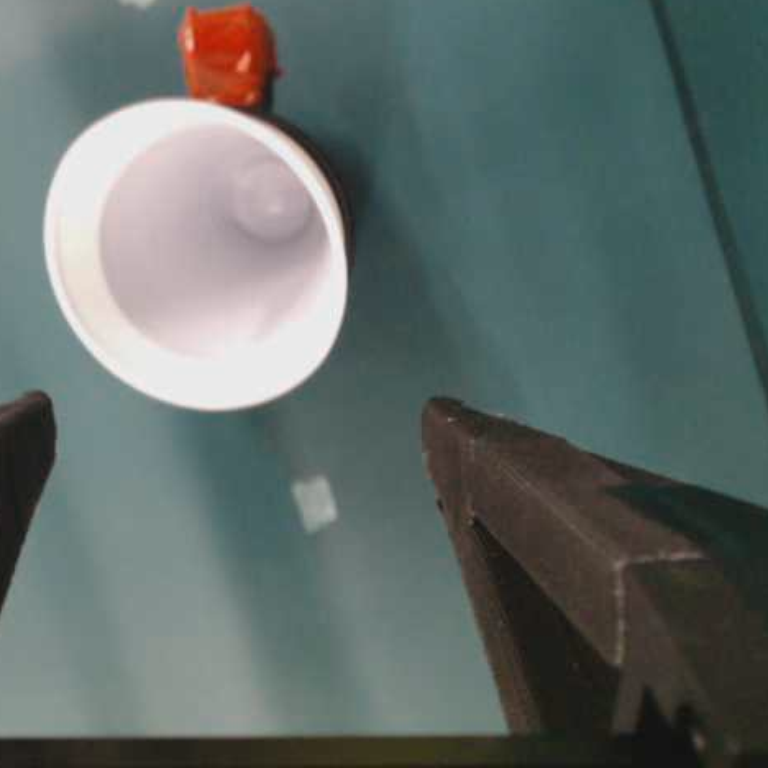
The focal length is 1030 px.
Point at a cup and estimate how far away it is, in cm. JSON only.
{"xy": [199, 251], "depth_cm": 32.4}
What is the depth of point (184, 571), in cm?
36.8
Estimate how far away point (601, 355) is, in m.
0.341
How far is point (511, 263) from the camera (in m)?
0.339
